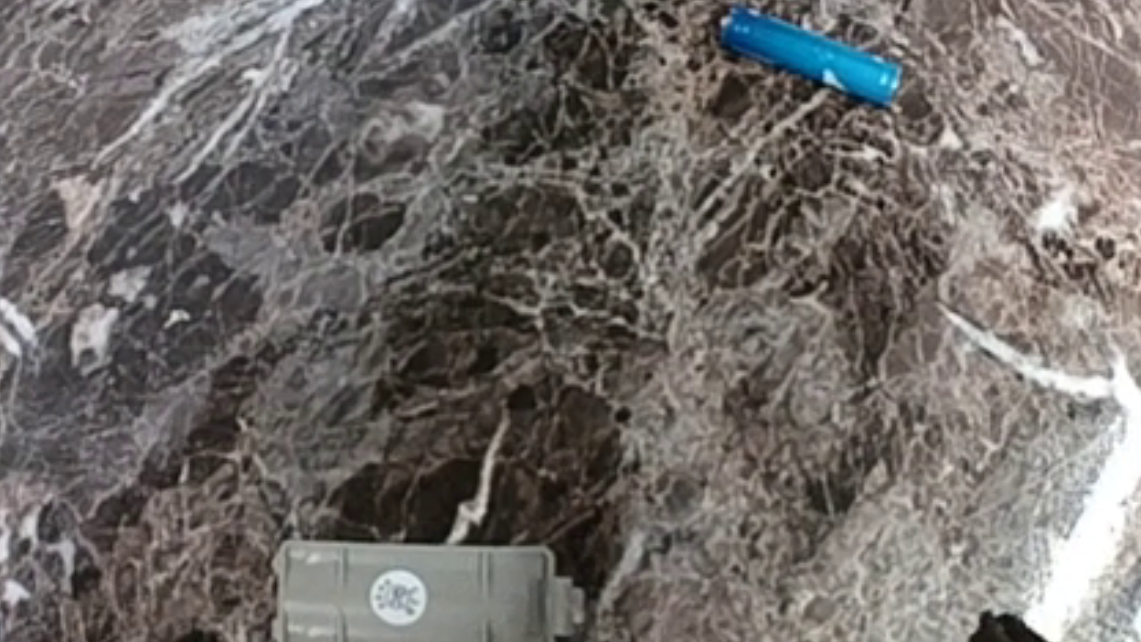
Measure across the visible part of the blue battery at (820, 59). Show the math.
Real size ≈ 4.2 cm
Edges: (725, 25), (895, 87)
Size in the image = sqrt((895 - 725)^2 + (87 - 25)^2) = 181 px
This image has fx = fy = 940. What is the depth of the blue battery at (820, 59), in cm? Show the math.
Depth = focal length * real size / size in the image = 940 * 4.2 / 181 = 21.8 cm
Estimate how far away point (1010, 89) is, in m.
0.215
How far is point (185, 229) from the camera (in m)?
0.206
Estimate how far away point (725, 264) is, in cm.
20.0
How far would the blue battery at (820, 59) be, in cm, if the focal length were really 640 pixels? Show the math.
Depth = focal length * real size / size in the image = 640 * 4.2 / 181 = 14.9 cm
